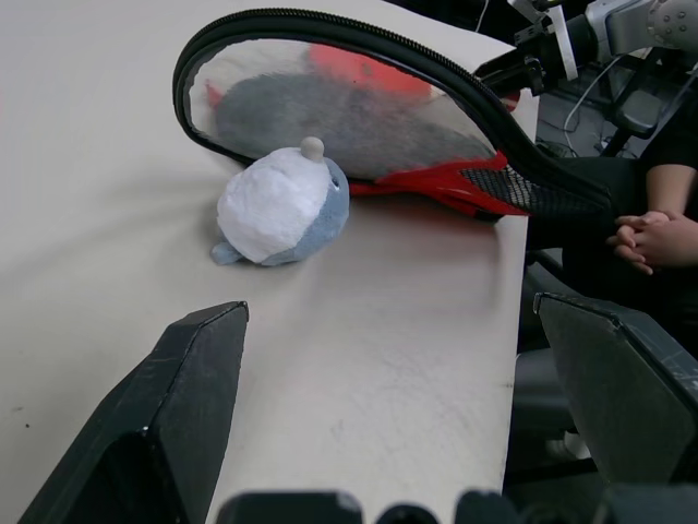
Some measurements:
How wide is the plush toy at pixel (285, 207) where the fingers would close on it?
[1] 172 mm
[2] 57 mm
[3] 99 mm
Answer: [2] 57 mm
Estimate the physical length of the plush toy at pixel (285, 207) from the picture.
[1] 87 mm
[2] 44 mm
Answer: [1] 87 mm
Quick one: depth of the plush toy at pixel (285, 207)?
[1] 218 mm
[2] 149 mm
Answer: [1] 218 mm
